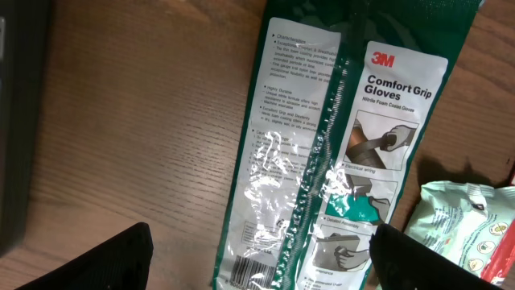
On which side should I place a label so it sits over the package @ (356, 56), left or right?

right

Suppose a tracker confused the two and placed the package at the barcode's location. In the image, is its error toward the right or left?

left

